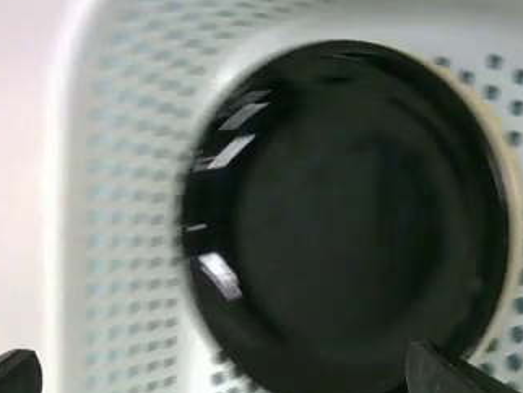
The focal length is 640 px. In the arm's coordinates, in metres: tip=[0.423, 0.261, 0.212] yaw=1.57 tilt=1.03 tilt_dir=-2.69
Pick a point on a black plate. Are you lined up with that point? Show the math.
Black plate: pixel (345, 208)
Where the gripper would land if it went straight down: (418, 326)
Gap right in the image ≈ -0.028 m
Gap up in the image ≈ 0.047 m
Image right, in the arm's axes = (cos(yaw), sin(yaw)) = (cos(1.57), sin(1.57)) = (0.001, 1.000)
Image up, in the arm's axes = (-sin(yaw), cos(yaw)) = (-1.000, 0.001)
Move = gap right × image right + gap up × image up = -0.028 × (0.001, 1.000) + 0.047 × (-1.000, 0.001) = (-0.047, -0.028) m
Goal = tip + move = (0.423, 0.261) + (-0.047, -0.028) = (0.376, 0.233) m
Distance to move = √((-0.047)² + (-0.028)²) = 0.055 m
Lined up (within 0.02 m)? 0.055 ≥ 0.02, so no
